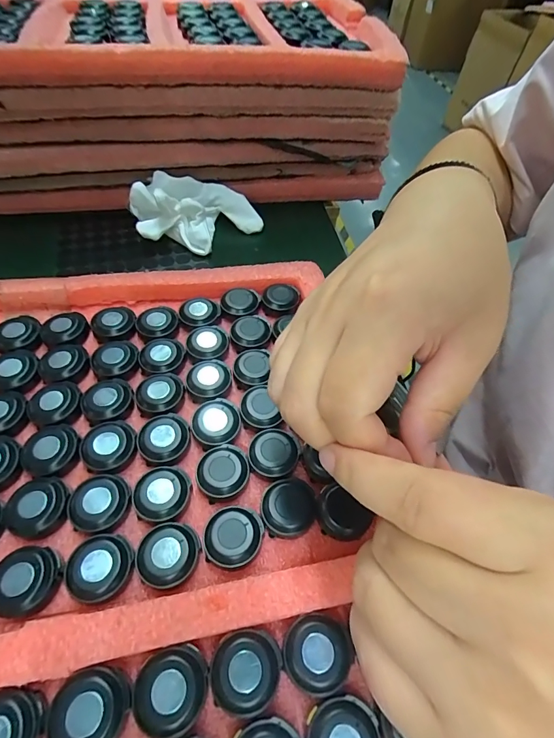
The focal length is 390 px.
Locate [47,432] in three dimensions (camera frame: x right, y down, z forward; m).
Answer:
(-0.132, 0.037, 0.223)

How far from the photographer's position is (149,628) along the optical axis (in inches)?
6.72

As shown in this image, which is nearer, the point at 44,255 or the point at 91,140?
the point at 91,140

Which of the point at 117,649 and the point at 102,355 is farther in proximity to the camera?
the point at 102,355

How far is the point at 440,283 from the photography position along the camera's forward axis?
5.08 inches

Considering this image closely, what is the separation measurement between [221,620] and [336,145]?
1.296 ft

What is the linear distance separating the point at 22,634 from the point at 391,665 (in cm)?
15.6

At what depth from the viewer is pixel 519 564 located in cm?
9.2

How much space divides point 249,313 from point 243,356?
0.044 meters

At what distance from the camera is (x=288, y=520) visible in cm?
20.4

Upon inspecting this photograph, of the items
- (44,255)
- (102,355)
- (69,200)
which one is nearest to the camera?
(102,355)

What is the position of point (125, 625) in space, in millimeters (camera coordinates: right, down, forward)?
(-67, 113, 171)

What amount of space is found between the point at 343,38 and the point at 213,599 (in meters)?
0.439

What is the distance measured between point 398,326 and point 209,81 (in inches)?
11.41

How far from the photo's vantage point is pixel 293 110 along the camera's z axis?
0.338 m

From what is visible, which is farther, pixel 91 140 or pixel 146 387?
pixel 91 140

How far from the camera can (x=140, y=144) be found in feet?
1.125

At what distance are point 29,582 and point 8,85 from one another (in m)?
0.325

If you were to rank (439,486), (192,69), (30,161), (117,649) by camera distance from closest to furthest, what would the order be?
1. (439,486)
2. (117,649)
3. (192,69)
4. (30,161)

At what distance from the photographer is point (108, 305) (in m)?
0.302

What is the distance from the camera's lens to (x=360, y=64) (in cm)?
31.4

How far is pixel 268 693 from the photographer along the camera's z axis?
0.532 feet

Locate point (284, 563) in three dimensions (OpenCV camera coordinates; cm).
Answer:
(0.4, 10.1, 20.1)
